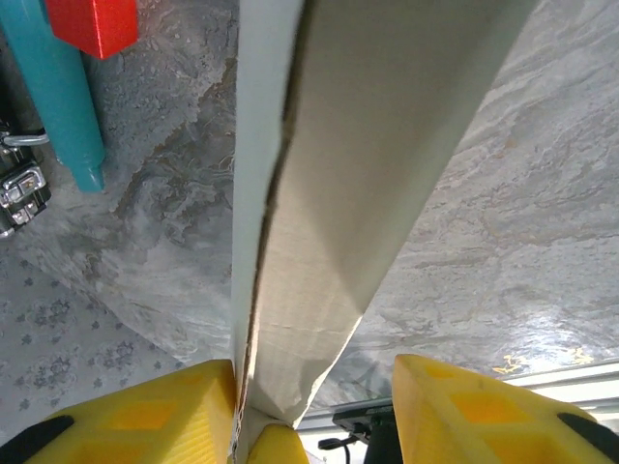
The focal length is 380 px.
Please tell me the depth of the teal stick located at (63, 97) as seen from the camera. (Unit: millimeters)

Approx. 229mm

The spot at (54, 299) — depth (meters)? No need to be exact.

Approx. 0.57m

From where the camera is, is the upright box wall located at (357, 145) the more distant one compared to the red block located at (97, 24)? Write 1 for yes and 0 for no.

0

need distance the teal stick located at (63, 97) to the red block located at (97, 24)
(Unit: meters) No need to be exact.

Approx. 0.07m

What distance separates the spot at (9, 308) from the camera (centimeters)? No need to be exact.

Approx. 53cm

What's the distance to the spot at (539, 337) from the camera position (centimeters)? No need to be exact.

Approx. 26cm

